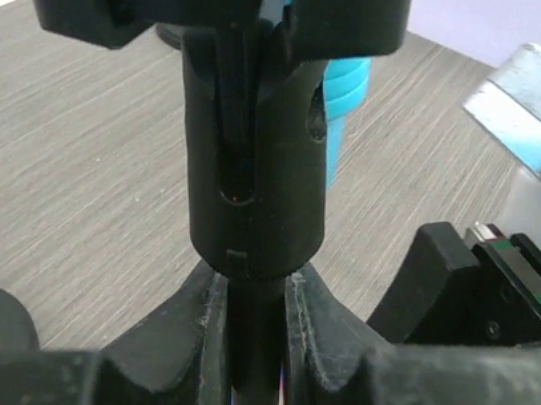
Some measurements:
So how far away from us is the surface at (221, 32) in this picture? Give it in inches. The camera is 2.6 in from the surface at (221, 32).
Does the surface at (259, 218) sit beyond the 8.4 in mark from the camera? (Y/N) N
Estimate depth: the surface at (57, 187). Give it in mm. It's roughly 443 mm from the lens.
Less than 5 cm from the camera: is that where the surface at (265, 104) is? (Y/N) N
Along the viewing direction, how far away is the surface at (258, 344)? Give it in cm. Around 10.5 cm.
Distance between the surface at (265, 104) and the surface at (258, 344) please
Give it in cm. ~5.0 cm
